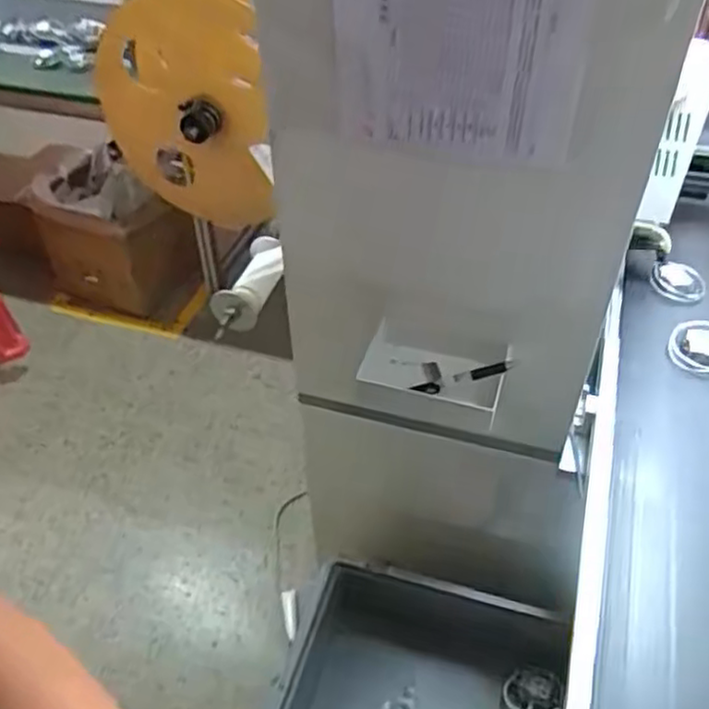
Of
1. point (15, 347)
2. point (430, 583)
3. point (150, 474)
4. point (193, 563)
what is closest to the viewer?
point (430, 583)

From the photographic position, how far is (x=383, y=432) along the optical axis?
1027 millimetres

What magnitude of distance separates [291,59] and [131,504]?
128.0 centimetres

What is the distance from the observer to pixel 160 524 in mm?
1599

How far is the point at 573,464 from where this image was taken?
34.71 inches

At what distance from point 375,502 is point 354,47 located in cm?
68.0

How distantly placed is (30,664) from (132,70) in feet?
3.05

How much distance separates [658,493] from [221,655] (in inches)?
38.18

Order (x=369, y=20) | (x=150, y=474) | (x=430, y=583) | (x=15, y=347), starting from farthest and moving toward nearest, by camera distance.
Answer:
1. (x=15, y=347)
2. (x=150, y=474)
3. (x=430, y=583)
4. (x=369, y=20)

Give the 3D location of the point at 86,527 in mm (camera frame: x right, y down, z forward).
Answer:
(-624, 403, 1608)

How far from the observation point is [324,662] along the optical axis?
101.0cm

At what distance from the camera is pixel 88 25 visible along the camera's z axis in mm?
1870

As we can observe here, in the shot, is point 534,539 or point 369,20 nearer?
point 369,20

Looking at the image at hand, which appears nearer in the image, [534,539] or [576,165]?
[576,165]

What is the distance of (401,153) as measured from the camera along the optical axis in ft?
2.15

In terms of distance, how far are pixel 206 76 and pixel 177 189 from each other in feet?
0.61

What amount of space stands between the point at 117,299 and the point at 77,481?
25.19 inches

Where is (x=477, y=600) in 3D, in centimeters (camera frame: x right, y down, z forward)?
(16.9, 33.8, 94.2)

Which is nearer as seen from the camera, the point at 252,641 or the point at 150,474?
the point at 252,641

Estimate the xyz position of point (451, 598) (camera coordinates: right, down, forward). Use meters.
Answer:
(0.136, 0.340, 0.957)

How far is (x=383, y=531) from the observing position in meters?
1.07

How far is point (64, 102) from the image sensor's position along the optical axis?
5.858 ft

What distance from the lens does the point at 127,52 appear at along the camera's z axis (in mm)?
1088
